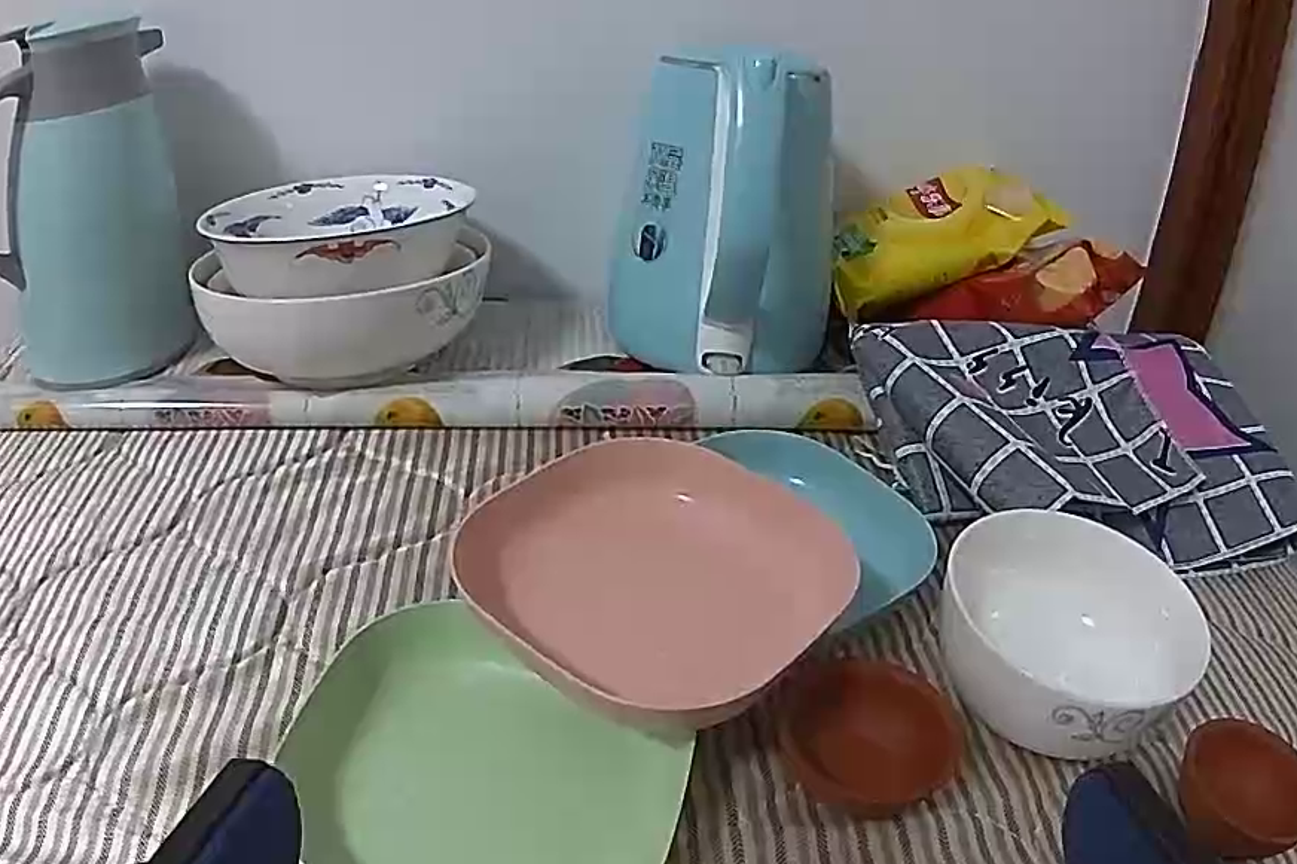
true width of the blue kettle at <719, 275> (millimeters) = 127
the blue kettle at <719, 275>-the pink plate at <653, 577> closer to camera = pink plate
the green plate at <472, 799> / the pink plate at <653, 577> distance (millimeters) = 117
